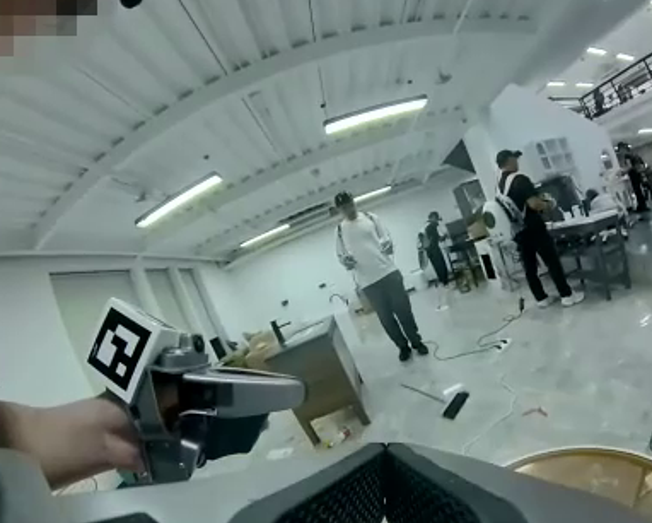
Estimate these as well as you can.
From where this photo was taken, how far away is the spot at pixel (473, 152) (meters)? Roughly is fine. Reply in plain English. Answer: The spot at pixel (473, 152) appears at a camera distance of 3.9 m.
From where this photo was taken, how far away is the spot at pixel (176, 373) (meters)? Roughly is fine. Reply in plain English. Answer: The spot at pixel (176, 373) appears at a camera distance of 0.2 m.
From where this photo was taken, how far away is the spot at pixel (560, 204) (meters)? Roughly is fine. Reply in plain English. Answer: The spot at pixel (560, 204) appears at a camera distance of 2.5 m.
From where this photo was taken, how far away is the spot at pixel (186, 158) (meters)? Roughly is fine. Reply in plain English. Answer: The spot at pixel (186, 158) appears at a camera distance of 2.8 m.
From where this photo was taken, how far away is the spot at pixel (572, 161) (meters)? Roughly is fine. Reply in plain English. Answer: The spot at pixel (572, 161) appears at a camera distance of 3.5 m.
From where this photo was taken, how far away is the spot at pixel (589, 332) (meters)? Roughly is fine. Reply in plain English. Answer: The spot at pixel (589, 332) appears at a camera distance of 1.2 m.
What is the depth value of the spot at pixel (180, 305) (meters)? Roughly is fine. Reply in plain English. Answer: Measured from the camera, the spot at pixel (180, 305) is 5.0 m away.
